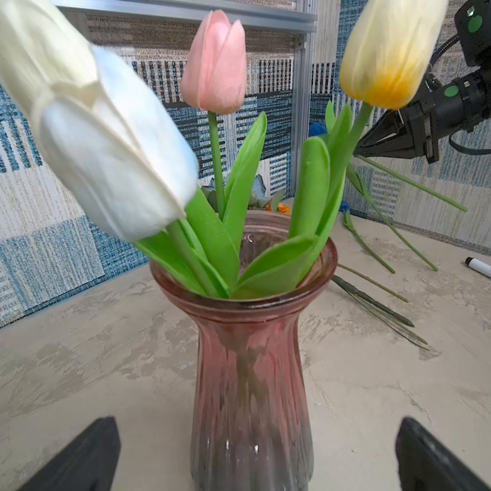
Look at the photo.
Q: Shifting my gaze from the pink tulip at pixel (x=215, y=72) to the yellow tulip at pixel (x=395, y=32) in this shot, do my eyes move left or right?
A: Right.
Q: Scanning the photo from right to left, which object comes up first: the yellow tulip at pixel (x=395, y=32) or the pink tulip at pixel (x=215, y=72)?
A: The yellow tulip.
